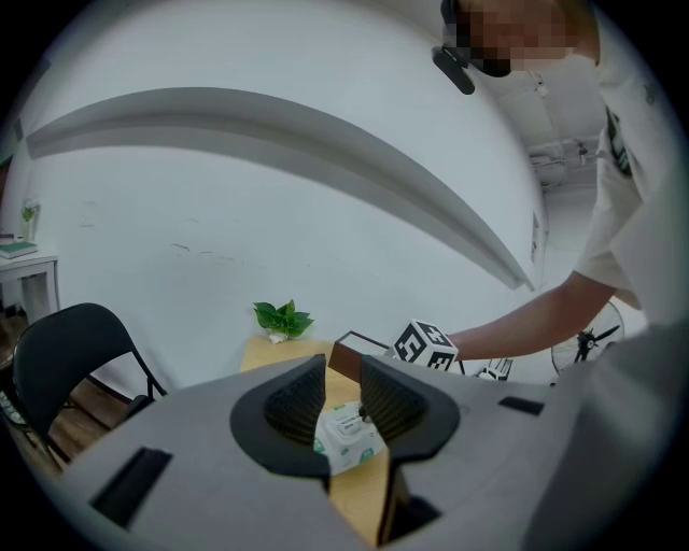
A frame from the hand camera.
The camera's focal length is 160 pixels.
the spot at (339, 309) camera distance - 66 cm
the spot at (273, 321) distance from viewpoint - 53 cm
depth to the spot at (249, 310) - 54 cm
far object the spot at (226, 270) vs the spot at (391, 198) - the spot at (391, 198)
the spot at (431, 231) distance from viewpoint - 78 cm
